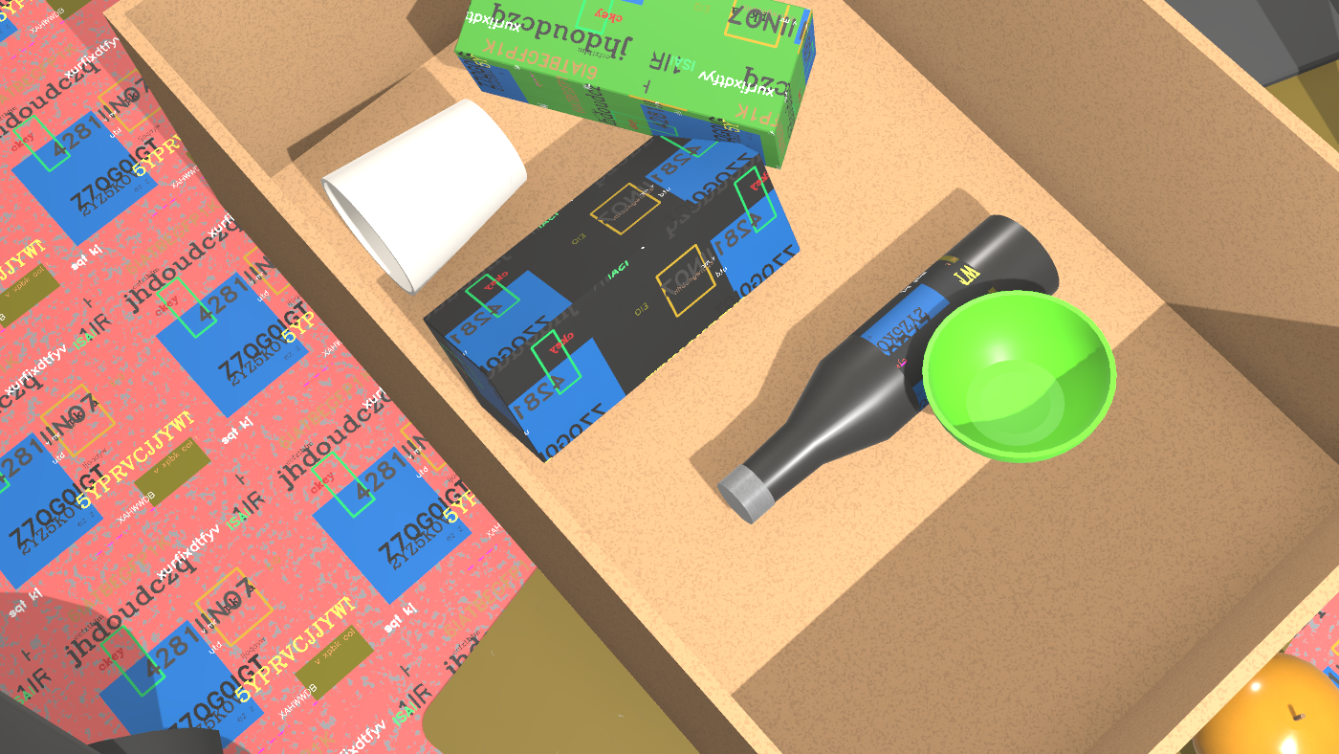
(1) If I'm looking through this camera, how far away is the cup at 427,191?
A: 197 millimetres B: 425 millimetres C: 919 millimetres
Solution: C
(2) What depth would a depth sensor at the camera report for the bottle at 885,365?
A: 392 millimetres B: 902 millimetres C: 595 millimetres
Solution: B
(3) Find the depth of the bowl at 1019,376.
A: 464 millimetres B: 913 millimetres C: 3537 millimetres D: 1797 millimetres
Solution: B
(4) Quick one: depth of the box at 650,64?
A: 885 millimetres B: 1270 millimetres C: 1822 millimetres
Solution: A
(5) Can you tell how far the spot at 602,215 is from the camera?
A: 584 millimetres B: 910 millimetres
Solution: B
(6) Estimate the camera's range to the spot at 309,20.
A: 912 millimetres B: 526 millimetres
Solution: A
